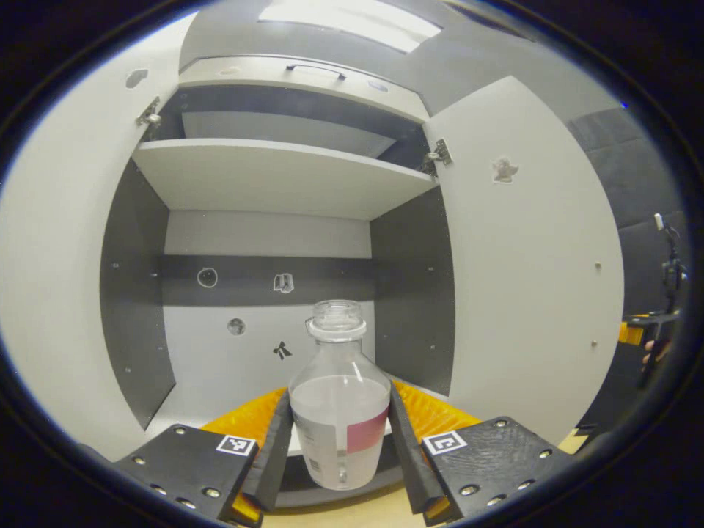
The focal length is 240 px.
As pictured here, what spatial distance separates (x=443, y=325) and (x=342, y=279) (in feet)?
0.90

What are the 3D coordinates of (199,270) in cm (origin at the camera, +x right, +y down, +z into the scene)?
(-32.2, 1.4, 42.1)

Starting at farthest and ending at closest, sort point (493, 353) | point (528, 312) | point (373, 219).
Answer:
point (373, 219) → point (493, 353) → point (528, 312)

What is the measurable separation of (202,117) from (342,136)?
12.32 inches

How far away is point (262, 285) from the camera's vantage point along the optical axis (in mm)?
483

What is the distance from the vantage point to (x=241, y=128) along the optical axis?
38.3 centimetres

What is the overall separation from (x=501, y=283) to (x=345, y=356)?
28.3 centimetres

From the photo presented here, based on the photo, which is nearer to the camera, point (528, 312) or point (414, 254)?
point (528, 312)

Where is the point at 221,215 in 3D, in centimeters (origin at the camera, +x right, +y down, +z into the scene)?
(-29.1, -12.7, 45.9)

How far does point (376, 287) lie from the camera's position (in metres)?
0.60

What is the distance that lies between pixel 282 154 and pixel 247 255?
0.913 ft

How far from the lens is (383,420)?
11.3 cm

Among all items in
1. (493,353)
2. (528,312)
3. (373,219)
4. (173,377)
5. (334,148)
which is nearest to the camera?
(528,312)

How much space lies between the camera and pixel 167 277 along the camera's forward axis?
1.257ft

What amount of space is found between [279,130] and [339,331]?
49.9 centimetres

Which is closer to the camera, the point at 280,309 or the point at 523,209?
the point at 523,209

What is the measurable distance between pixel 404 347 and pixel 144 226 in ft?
1.94

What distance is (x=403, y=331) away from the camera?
49.7 centimetres

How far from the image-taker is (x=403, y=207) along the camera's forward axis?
509mm

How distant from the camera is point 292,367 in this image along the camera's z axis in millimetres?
487

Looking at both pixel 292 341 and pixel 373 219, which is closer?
pixel 292 341

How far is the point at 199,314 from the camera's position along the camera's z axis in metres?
0.41

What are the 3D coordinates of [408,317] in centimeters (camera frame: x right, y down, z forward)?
(12.4, 12.9, 48.5)
